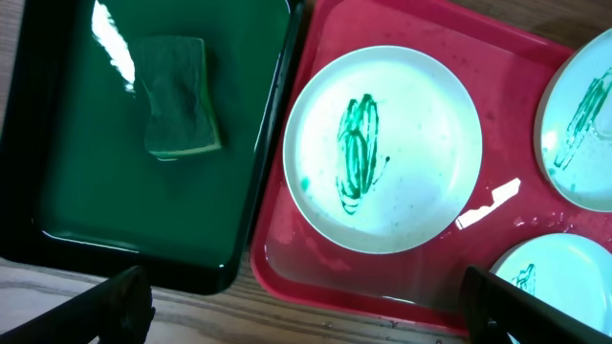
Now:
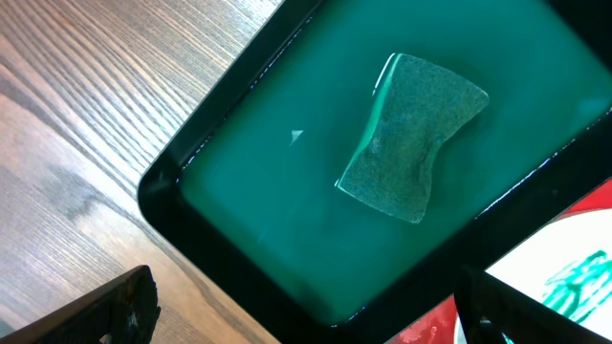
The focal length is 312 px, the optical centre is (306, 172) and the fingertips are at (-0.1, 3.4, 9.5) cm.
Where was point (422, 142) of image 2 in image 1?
[180, 90]
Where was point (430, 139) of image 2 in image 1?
[189, 87]
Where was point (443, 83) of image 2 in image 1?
[164, 45]
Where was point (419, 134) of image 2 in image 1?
[172, 85]
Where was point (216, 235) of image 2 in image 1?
[94, 249]
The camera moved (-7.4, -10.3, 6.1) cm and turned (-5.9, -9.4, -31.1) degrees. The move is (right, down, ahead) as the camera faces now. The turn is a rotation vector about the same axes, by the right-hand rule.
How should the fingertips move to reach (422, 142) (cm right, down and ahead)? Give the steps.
In image 1: (180, 90)
Lens distortion: small
Without the rotation = (180, 90) rotated by (5.9, 9.4, 31.1) degrees = (298, 19)
Shift in x = 298 − 422 = -124 px
Pixels from centre = 298 − 306 = -8 px
Depth = (focal length × move right − pixels from centre × move ahead) ÷ shift = (312 × (-7.4) − (-8) × 6.1) ÷ (-124) = (-2308.8 − (-48.8)) ÷ (-124) = -2260 ÷ (-124) = 18.2 cm
Right of the camera = (x − centre x) × depth ÷ focal length = (422 − 306) × 18.2 ÷ 312 = 6.8 cm
Down from the camera = (y − centre y) × depth ÷ focal length = (142 − 172) × 18.2 ÷ 312 = -1.8 cm
Offset = (right, down, depth) − fingertips = (6.8, -1.8, 18.2) − (-0.1, 3.4, 9.5) = (6.9, -5.2, 8.7) cm
Between the fingers? no
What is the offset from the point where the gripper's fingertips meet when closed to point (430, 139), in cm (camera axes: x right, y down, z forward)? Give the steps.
In image 1: (189, 87)
Lens distortion: small
Without the rotation = (189, 87) rotated by (5.9, 9.4, 31.1) degrees = (307, 20)
Shift in x = 307 − 430 = -123 px
Pixels from centre = 307 − 306 = 1 px
Depth = (focal length × move right − pixels from centre × move ahead) ÷ shift = (312 × (-7.4) − 1 × 6.1) ÷ (-123) = (-2308.8 − 6.1) ÷ (-123) = -2314.9 ÷ (-123) = 18.8 cm
Right of the camera = (x − centre x) × depth ÷ focal length = (430 − 306) × 18.8 ÷ 312 = 7.5 cm
Down from the camera = (y − centre y) × depth ÷ focal length = (139 − 172) × 18.8 ÷ 312 = -2.0 cm
Offset = (right, down, depth) − fingertips = (7.5, -2.0, 18.8) − (-0.1, 3.4, 9.5) = (7.6, -5.4, 9.3) cm
Between the fingers? no
